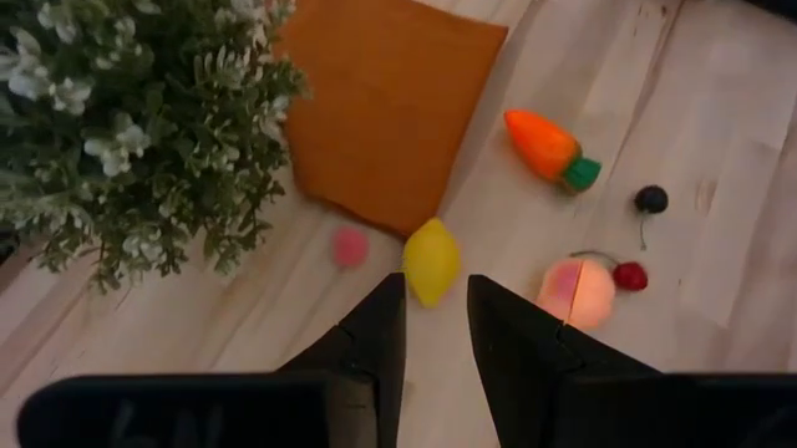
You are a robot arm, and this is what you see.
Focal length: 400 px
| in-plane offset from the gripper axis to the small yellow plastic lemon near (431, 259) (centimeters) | right 1.1, then down 6.4 |
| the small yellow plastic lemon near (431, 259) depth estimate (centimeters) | 28.9 |
